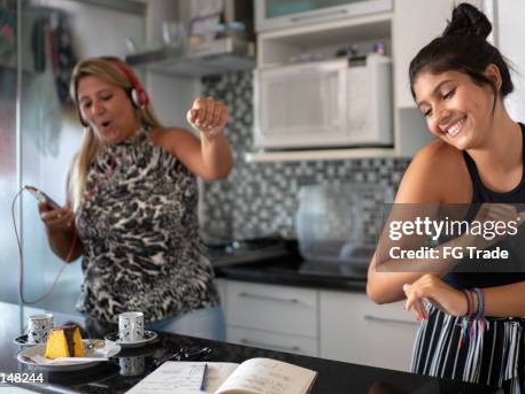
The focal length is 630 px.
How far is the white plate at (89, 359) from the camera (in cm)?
129.7
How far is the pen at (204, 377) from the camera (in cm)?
115.1
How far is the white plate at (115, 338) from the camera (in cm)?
143.5
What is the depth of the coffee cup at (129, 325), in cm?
141.1
